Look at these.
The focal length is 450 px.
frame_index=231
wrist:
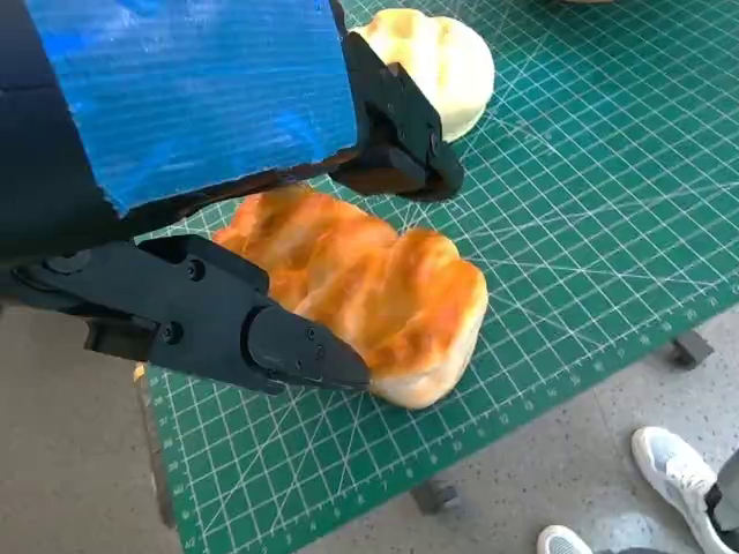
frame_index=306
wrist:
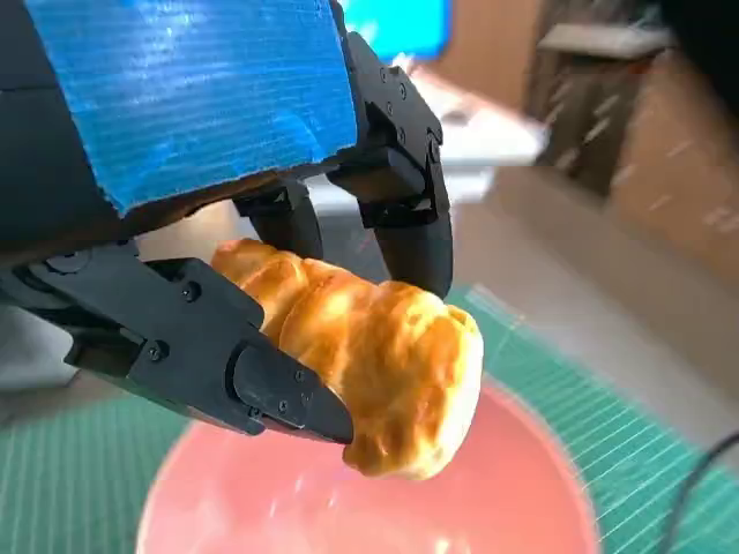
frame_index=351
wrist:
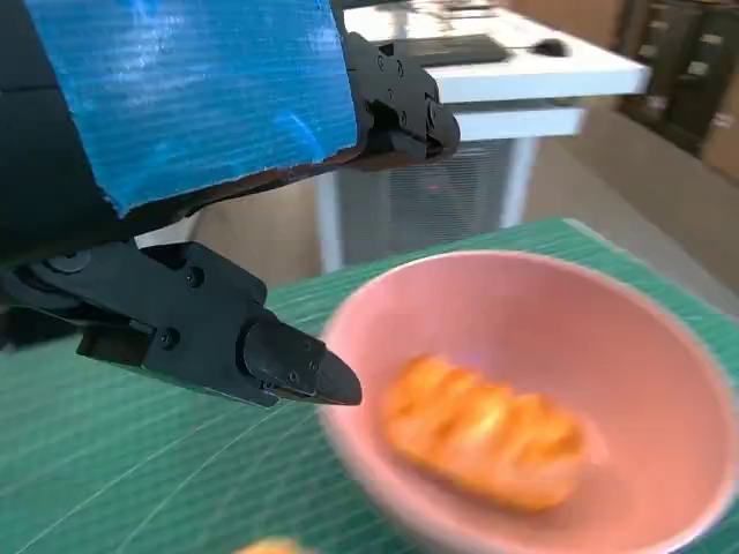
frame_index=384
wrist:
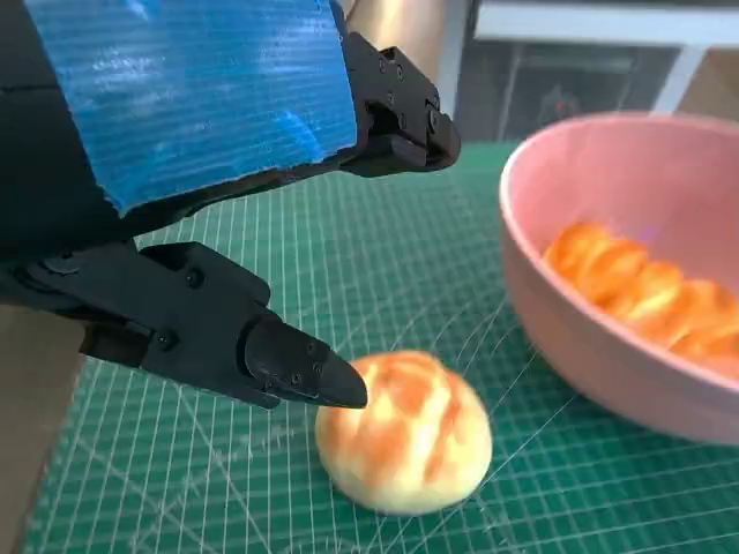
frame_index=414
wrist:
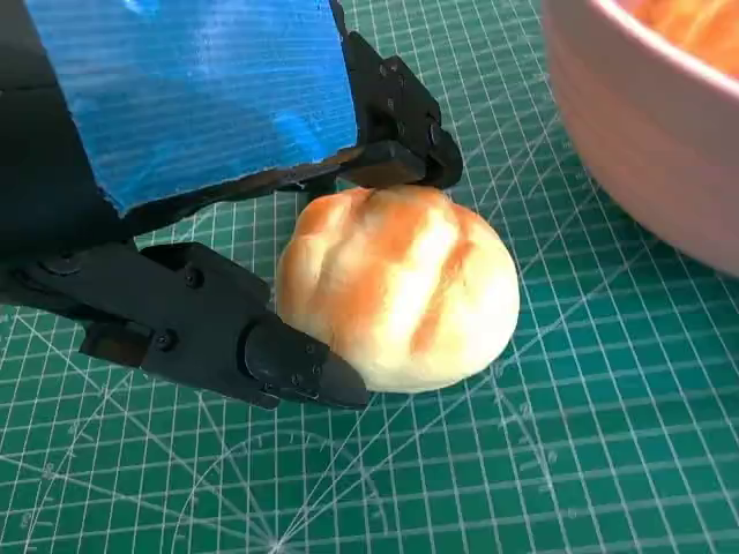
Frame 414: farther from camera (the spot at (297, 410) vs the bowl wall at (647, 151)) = the spot at (297, 410)
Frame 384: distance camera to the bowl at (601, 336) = 0.167 meters
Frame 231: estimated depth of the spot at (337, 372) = 0.114 meters
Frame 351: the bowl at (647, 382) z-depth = 0.243 meters
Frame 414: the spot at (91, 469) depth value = 0.164 meters
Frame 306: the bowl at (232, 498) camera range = 0.234 meters
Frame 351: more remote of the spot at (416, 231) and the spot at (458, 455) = the spot at (416, 231)
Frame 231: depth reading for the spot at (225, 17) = 0.058 meters
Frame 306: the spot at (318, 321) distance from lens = 0.139 meters
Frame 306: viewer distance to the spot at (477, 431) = 0.256 meters
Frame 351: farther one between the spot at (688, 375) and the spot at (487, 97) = the spot at (487, 97)
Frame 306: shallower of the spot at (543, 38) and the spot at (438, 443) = the spot at (438, 443)
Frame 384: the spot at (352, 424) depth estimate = 0.196 meters
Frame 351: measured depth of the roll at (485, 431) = 0.231 meters
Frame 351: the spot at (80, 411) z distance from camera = 0.328 meters
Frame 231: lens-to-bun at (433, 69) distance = 0.199 meters
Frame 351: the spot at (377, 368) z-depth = 0.265 meters
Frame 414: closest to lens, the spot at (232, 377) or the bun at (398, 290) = the spot at (232, 377)
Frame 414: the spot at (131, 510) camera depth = 0.155 meters
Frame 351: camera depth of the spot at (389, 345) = 0.280 meters
